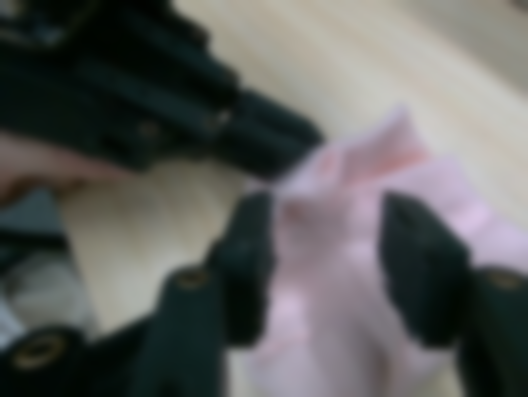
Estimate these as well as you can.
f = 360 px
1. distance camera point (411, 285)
~7.3 cm
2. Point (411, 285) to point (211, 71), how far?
~10.7 cm
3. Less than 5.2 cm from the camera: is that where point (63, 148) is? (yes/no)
no
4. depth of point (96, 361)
~6.0 cm
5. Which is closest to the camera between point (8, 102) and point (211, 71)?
point (8, 102)
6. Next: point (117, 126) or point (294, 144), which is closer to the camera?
point (117, 126)
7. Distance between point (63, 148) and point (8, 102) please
~1.9 cm
